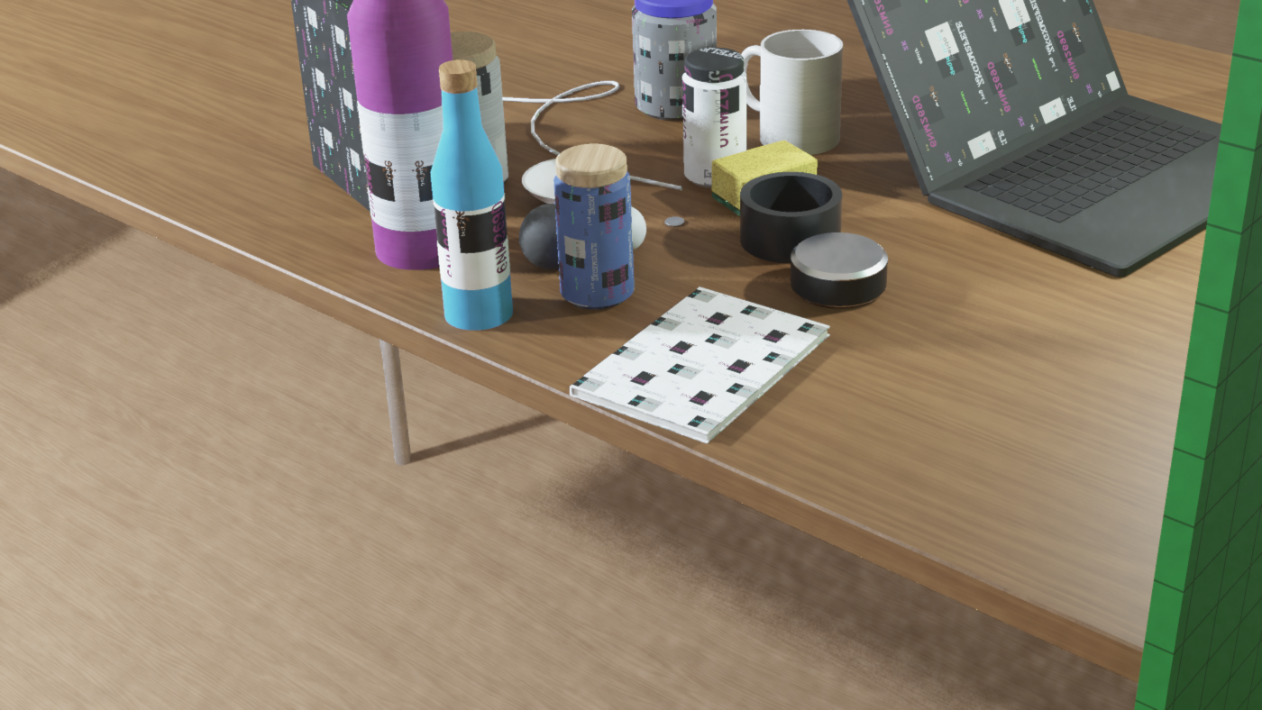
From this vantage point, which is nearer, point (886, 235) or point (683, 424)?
point (683, 424)

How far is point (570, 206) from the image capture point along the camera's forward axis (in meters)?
1.527

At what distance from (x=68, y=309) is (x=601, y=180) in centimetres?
228.5

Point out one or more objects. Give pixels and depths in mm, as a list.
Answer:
- book (700, 363): 1479 mm

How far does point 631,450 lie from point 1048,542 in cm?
34.2

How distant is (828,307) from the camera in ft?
5.141

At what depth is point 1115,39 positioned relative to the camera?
6.823 feet

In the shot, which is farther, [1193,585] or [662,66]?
[662,66]

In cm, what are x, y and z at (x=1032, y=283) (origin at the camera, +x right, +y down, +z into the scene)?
(35.6, -6.4, 159.4)

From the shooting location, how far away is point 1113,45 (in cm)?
206.3

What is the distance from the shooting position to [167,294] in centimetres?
356.7

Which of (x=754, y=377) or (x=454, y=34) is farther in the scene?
(x=454, y=34)

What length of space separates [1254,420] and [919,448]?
31.1 cm

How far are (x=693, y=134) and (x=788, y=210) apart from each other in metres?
0.126

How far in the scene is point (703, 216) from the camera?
1.727m

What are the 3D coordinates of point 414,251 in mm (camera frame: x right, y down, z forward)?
(-198, -94, 1643)

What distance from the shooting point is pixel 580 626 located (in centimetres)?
265.3

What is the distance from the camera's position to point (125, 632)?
2.675 metres
